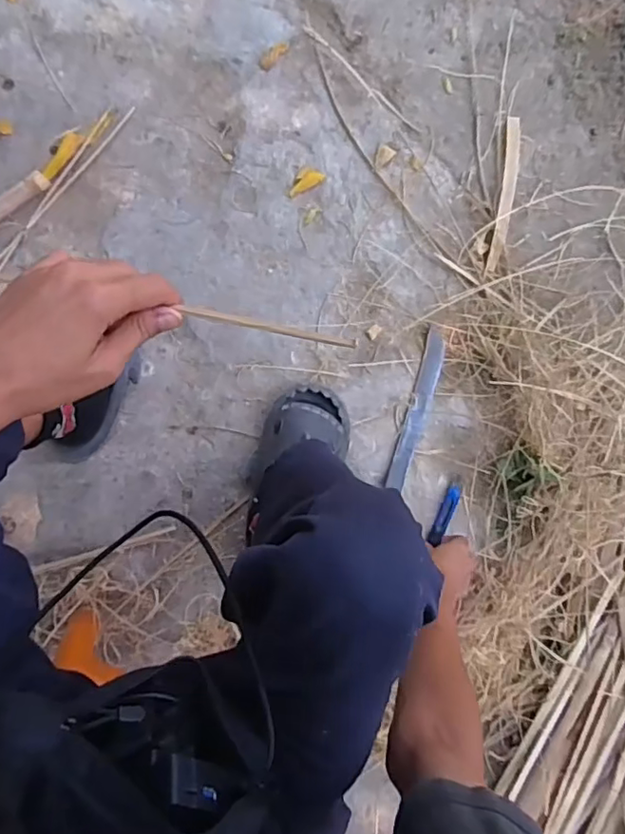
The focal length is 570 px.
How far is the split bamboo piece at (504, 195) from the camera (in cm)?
95.6
